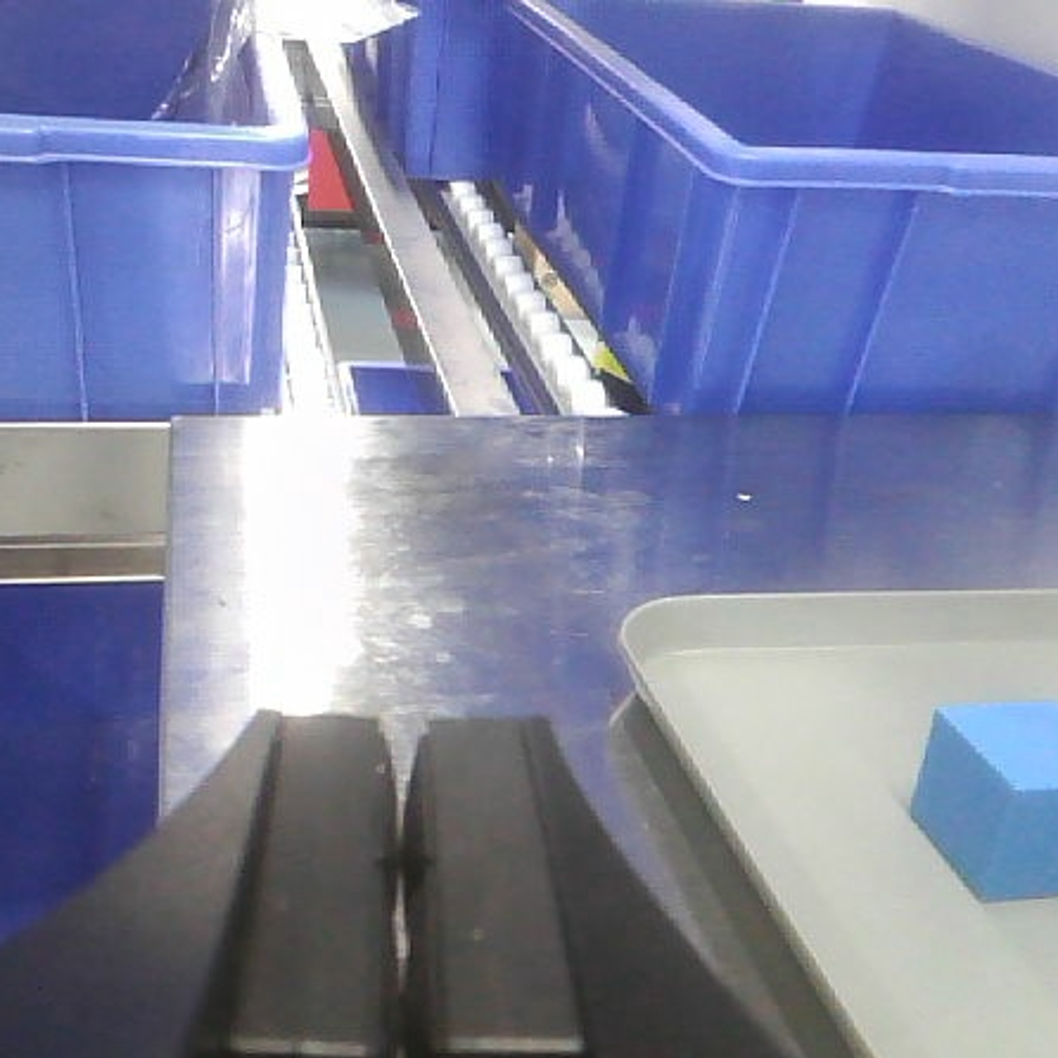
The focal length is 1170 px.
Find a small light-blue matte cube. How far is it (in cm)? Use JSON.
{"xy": [1023, 800], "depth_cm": 28.2}
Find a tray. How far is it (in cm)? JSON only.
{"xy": [1002, 1018], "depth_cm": 26.9}
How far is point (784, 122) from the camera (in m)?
0.973
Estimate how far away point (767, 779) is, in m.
0.340
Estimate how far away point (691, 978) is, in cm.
7.5
